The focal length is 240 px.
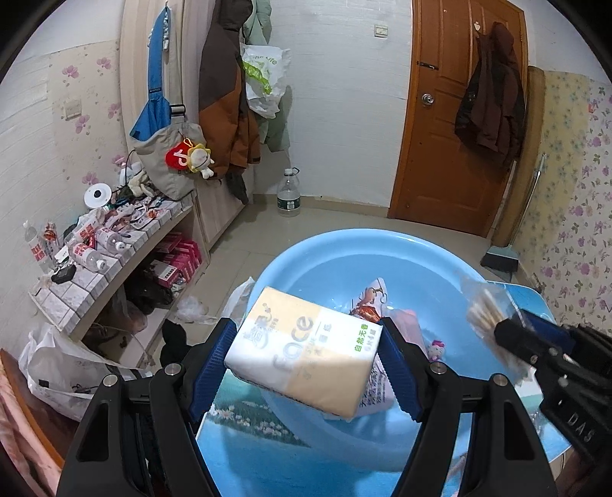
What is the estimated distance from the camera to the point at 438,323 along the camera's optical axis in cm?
25.3

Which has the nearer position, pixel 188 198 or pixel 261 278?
pixel 261 278

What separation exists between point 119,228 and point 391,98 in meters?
1.544

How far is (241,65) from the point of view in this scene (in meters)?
0.663

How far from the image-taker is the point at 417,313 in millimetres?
275

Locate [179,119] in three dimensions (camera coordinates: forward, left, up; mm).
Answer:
(680, 473, 530)

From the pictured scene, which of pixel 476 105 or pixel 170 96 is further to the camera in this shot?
pixel 476 105

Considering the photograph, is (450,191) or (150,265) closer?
(150,265)

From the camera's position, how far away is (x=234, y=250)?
1.300 metres

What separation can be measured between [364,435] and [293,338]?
16.0 centimetres

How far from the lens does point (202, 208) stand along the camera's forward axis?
1027 millimetres

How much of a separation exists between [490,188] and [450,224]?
449mm

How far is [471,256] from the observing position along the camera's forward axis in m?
1.316

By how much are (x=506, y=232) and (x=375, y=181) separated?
41.77 inches

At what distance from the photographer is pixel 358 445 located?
103 millimetres

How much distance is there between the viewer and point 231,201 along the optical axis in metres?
1.304

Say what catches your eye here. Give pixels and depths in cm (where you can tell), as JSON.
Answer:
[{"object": "big water bottle", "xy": [289, 193]}, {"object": "blue basin", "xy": [344, 244], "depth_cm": 27.6}, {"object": "brown door", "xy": [451, 112], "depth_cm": 104.8}, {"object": "snack packet", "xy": [373, 301], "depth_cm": 25.0}, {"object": "messy shelf", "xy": [114, 260], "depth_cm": 55.3}]

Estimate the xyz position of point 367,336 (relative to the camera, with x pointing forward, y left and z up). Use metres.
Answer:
(0.101, -0.028, -0.035)
